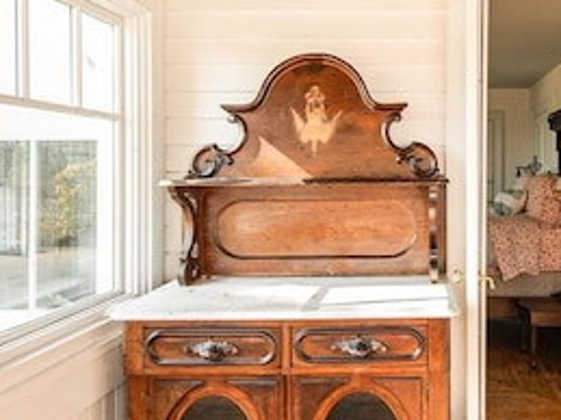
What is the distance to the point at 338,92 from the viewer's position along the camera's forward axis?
2474mm

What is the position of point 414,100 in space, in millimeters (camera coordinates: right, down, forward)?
(590, -478, 2487)

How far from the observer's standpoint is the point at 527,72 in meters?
6.33

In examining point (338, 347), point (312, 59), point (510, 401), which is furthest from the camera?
point (510, 401)

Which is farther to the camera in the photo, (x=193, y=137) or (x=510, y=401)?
(x=510, y=401)

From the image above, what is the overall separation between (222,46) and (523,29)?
2.94m

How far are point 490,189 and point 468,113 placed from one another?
631 centimetres

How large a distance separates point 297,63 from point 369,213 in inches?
27.2

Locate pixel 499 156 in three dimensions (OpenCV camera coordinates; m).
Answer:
(3.09, -0.75, 7.82)

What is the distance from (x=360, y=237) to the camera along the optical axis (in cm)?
249

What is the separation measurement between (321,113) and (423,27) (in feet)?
1.92

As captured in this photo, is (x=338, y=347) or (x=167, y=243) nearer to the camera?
(x=338, y=347)

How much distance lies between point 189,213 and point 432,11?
1.33 m

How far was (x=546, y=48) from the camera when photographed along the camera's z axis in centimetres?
508

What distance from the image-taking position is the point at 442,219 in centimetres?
237

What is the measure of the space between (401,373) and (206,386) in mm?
639

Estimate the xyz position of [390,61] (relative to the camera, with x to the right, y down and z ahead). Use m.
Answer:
(0.49, -0.65, 2.51)

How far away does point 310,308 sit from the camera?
1.97 m

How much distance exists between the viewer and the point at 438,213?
2.33 meters

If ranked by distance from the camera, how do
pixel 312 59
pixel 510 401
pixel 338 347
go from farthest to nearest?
pixel 510 401 → pixel 312 59 → pixel 338 347

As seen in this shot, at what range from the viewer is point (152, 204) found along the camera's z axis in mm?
2670

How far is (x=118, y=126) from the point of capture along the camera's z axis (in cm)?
255
